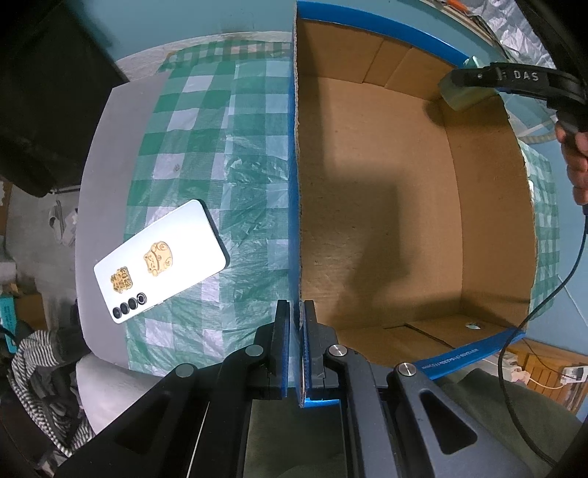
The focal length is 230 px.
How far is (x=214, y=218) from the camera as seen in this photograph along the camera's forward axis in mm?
207

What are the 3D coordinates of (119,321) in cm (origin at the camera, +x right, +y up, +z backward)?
(-19.4, -8.4, -18.8)

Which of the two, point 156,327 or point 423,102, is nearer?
point 156,327

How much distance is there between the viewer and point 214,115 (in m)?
0.21

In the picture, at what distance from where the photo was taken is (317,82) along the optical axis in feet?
0.72

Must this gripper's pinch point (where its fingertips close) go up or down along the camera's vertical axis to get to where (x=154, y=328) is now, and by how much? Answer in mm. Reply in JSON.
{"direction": "down", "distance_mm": 52}

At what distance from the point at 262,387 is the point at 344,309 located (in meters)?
0.16

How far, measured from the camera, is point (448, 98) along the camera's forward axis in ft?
0.52

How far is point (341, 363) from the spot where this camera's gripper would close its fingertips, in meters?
0.06

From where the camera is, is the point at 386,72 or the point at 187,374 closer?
the point at 187,374

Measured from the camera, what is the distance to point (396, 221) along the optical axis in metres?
0.22

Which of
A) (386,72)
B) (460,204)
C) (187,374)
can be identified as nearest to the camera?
(187,374)

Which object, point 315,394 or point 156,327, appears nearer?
point 315,394

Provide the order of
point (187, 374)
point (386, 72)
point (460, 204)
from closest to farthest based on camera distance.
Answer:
1. point (187, 374)
2. point (386, 72)
3. point (460, 204)

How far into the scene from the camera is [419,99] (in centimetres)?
23.1

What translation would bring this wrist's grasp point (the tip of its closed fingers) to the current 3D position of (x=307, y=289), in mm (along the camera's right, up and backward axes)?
(15, -5, -80)

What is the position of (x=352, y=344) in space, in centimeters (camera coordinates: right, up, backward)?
(5.4, -8.6, -18.1)

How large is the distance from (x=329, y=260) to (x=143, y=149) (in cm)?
24.4

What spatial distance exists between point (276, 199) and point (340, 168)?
0.07 metres

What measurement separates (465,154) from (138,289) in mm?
411

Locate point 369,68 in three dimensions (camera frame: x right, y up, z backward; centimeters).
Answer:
(9.2, 21.2, -19.3)

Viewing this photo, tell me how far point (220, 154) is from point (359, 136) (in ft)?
0.49

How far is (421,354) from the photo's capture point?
0.15 meters

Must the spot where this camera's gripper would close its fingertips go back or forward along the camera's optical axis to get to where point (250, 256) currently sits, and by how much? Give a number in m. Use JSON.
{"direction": "forward", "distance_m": 0.079}

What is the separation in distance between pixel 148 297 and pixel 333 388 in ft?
0.68

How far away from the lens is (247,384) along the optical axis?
2.47 inches

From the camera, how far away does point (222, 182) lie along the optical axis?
0.686ft
